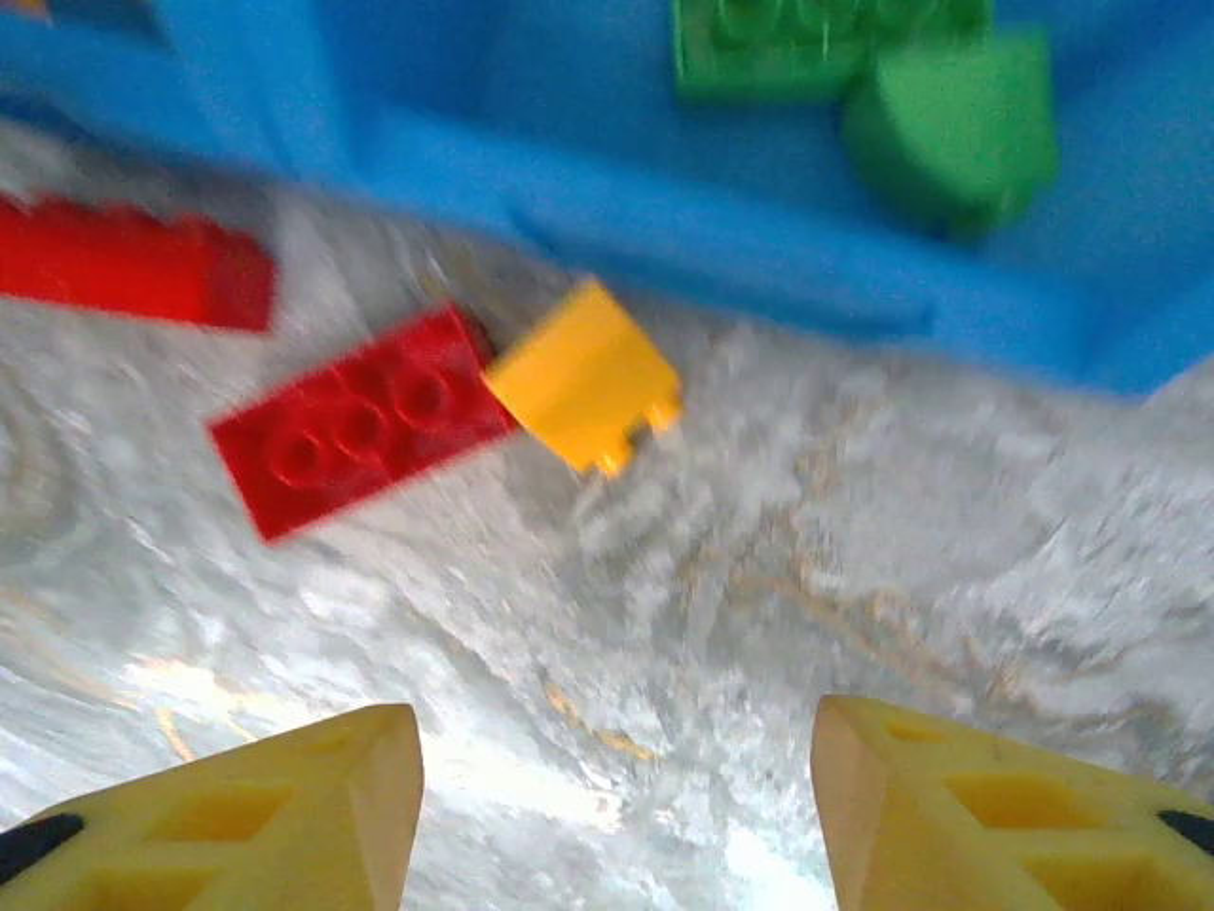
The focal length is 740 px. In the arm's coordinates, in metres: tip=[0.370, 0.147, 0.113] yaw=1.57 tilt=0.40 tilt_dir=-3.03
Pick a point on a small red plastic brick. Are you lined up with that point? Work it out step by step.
Small red plastic brick: pixel (403, 407)
Where the gripper would land: (632, 579)
Offset right in the picture ≈ -0.050 m
Offset up in the picture ≈ 0.044 m
Picture right, in the arm's axes = (cos(yaw), sin(yaw)) = (cos(1.57), sin(1.57)) = (0.001, 1.000)
Picture up, in the arm's axes = (-sin(yaw), cos(yaw)) = (-1.000, 0.001)
Move = offset right * picture right + offset up * picture up = -0.050 * (0.001, 1.000) + 0.044 * (-1.000, 0.001) = (-0.044, -0.050) m
New position = tip + move = (0.370, 0.147) + (-0.044, -0.050) = (0.326, 0.097) m
Distance to move = sqrt((-0.044)^2 + (-0.050)^2) = 0.067 m
Lined up (within 0.02 m)? 0.067 >= 0.02, so no
